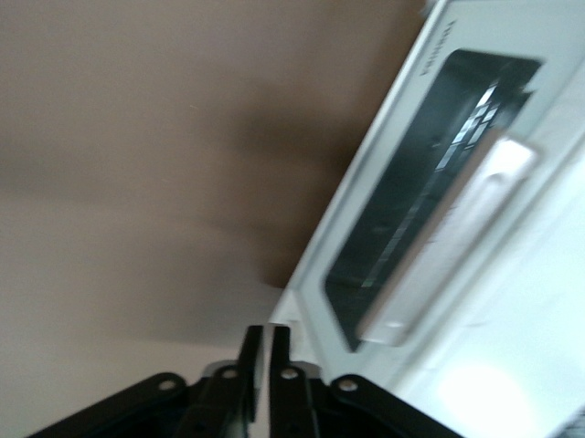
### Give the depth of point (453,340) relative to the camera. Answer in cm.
about 19.4 centimeters

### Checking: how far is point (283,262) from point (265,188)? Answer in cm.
about 9.7 centimeters

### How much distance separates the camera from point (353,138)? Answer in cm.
about 34.5 centimeters

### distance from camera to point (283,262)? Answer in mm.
about 402 millimeters

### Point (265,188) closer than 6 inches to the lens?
no

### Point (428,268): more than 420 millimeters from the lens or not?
no

